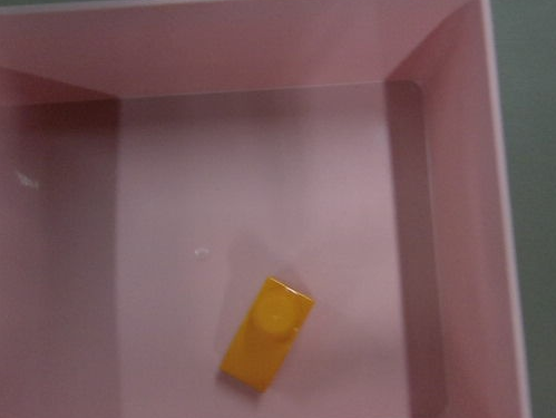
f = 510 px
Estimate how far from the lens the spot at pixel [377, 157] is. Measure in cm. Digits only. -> 33.9
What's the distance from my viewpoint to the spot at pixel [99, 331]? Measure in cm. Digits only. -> 33.3
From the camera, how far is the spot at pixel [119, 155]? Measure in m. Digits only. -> 0.350
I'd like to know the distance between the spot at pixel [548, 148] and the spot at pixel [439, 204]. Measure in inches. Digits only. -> 3.4
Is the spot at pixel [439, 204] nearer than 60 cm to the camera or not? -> yep
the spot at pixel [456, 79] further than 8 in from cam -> yep
